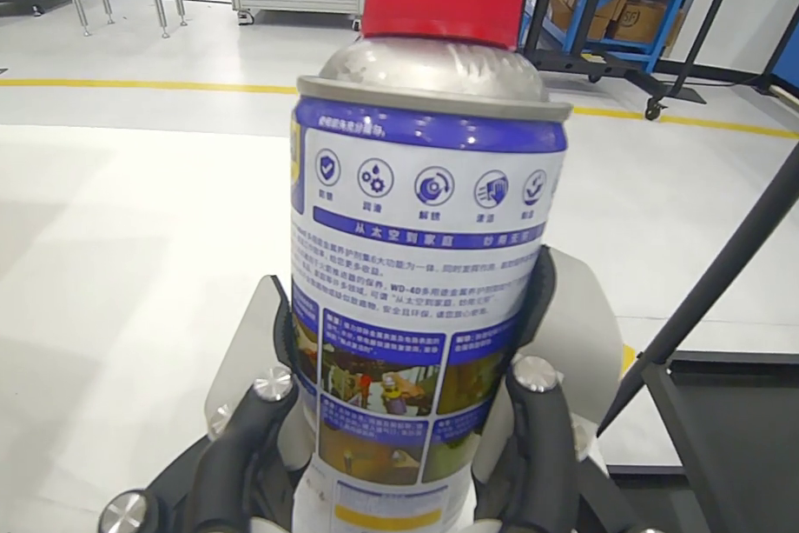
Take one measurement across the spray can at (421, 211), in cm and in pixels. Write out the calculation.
Actual size ≈ 5.2 cm
Edge pixels: (292, 211), (548, 211)
Size in pixels = 548 - 292 = 256 px
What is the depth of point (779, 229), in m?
1.43
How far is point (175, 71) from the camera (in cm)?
217.7
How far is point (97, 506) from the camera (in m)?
0.18
